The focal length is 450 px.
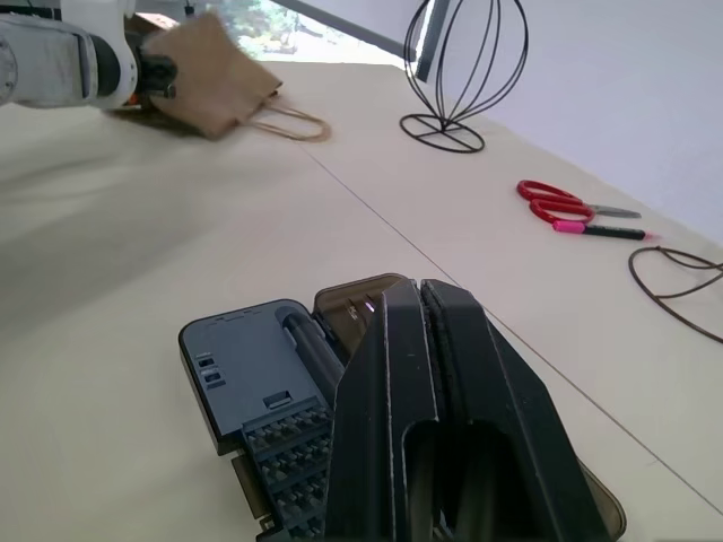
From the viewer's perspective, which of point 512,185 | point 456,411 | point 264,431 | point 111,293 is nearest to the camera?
point 456,411

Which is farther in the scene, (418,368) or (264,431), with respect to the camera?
(264,431)

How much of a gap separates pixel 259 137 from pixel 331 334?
32.2 centimetres

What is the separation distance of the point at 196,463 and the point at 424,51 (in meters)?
0.93

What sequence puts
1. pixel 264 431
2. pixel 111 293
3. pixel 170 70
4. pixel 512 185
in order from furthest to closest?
pixel 512 185 > pixel 170 70 > pixel 111 293 > pixel 264 431

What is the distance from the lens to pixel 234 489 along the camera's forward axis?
203mm

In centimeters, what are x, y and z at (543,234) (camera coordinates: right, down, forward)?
(20.1, -3.9, 48.2)

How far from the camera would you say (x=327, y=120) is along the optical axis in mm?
614

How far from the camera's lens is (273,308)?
0.28 m

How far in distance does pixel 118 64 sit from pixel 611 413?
462 mm

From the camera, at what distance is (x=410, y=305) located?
78mm

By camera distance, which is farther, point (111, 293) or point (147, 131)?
point (147, 131)

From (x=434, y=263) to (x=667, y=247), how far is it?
0.32 m

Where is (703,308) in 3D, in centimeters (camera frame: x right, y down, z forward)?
(32.9, 3.7, 42.3)

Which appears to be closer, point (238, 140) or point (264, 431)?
point (264, 431)

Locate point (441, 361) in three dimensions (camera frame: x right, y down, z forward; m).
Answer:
(0.013, 0.014, 0.068)

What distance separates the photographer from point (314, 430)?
0.22 meters

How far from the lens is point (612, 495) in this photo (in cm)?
24.0

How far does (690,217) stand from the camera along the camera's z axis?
562 mm

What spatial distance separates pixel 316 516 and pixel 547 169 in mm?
589

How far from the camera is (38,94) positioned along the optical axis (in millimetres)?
317

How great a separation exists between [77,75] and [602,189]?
625mm

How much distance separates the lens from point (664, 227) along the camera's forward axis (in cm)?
56.0
